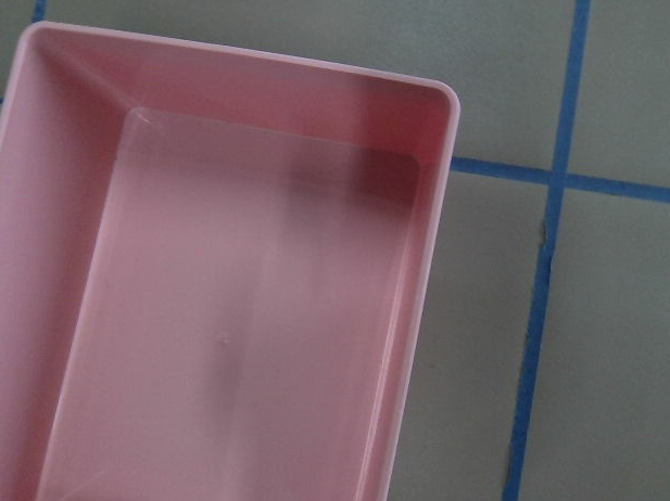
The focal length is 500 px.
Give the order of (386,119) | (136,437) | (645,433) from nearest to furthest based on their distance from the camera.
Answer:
(386,119), (645,433), (136,437)

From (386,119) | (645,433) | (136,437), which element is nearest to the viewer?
(386,119)

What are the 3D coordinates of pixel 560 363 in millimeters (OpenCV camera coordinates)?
(149, 75, 333)

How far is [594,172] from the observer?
340 mm

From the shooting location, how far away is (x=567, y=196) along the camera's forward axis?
1.118 feet

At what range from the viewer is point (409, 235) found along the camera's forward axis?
0.345 meters

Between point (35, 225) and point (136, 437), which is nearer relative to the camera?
point (35, 225)

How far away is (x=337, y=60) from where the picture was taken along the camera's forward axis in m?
0.364

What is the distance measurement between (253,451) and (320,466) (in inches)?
1.86

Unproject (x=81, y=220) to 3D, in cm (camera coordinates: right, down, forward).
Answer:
(-17.6, -2.1, 34.9)

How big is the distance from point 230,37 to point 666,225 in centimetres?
33.3

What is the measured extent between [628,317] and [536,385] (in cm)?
7.5

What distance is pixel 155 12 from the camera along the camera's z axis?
0.380 m

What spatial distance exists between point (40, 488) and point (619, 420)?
400 millimetres

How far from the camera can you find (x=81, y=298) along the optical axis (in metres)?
0.364

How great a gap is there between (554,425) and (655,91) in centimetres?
23.6

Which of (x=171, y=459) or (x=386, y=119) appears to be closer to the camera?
(x=386, y=119)

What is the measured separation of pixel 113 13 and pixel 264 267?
231 mm

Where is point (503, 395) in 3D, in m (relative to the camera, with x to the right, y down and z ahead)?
(0.112, 0.096, 0.335)

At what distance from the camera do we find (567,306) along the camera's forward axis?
1.100 ft

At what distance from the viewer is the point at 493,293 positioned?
341 mm

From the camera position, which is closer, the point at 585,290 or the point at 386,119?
the point at 386,119

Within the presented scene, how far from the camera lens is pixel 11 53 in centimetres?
39.0
